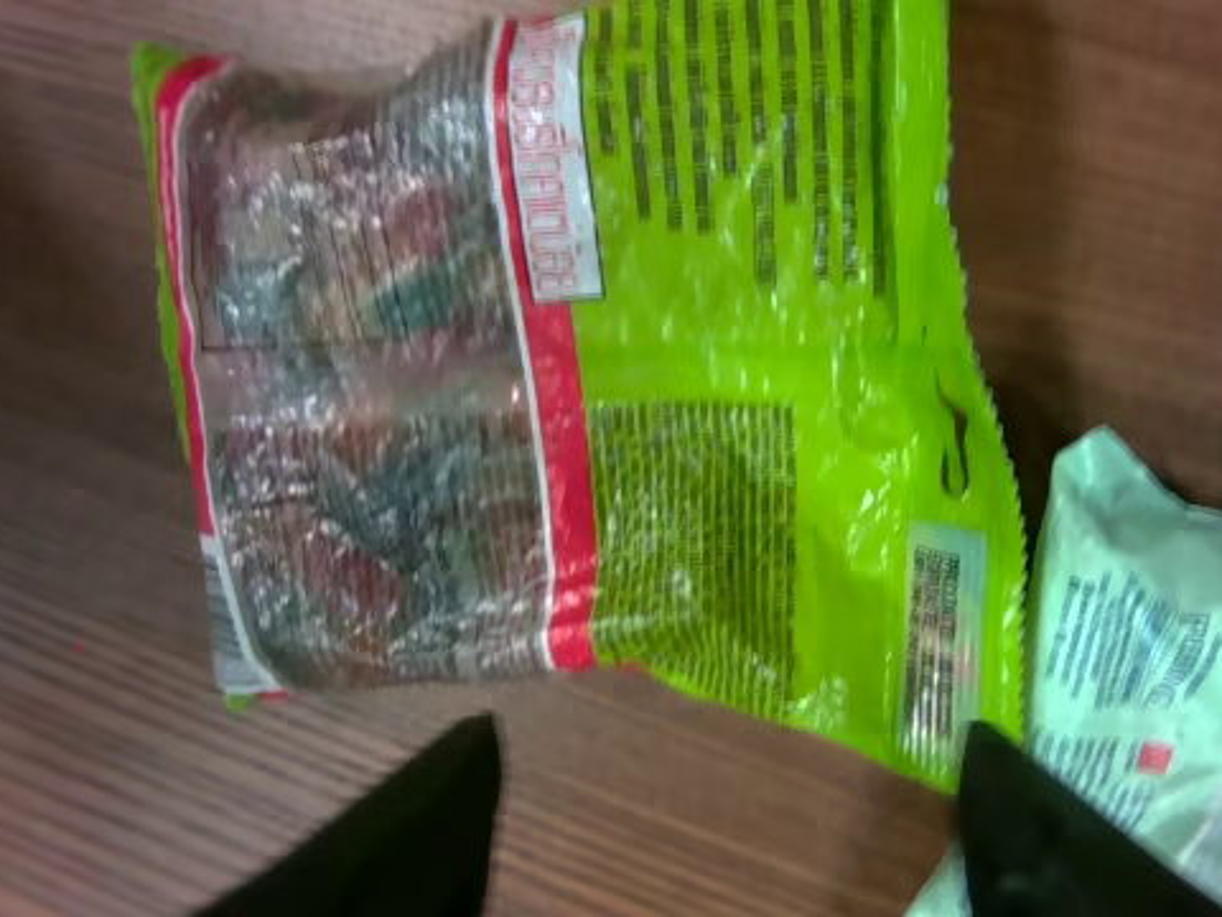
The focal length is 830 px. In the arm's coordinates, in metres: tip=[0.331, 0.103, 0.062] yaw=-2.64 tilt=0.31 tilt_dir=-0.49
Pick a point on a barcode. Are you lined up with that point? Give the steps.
Barcode: at (945, 625)
Where the gripper would land: (781, 601)
Error right in the image ≈ 0.029 m
Error up in the image ≈ -0.002 m
Image right, in the arm's axes = (cos(yaw), sin(yaw)) = (cos(-2.64), sin(-2.64)) = (-0.877, -0.481)
Image up, in the arm's axes = (-sin(yaw), cos(yaw)) = (0.481, -0.877)
Move = error right * image right + error up * image up = 0.029 * (-0.877, -0.481) + (-0.002) * (0.481, -0.877) = (-0.026, -0.012) m
Target = tip + move = (0.331, 0.103) + (-0.026, -0.012) = (0.305, 0.091) m
Length of the move = sqrt((-0.026)^2 + (-0.012)^2) = 0.029 m
Lined up (within 0.02 m)? 0.029 >= 0.02, so no
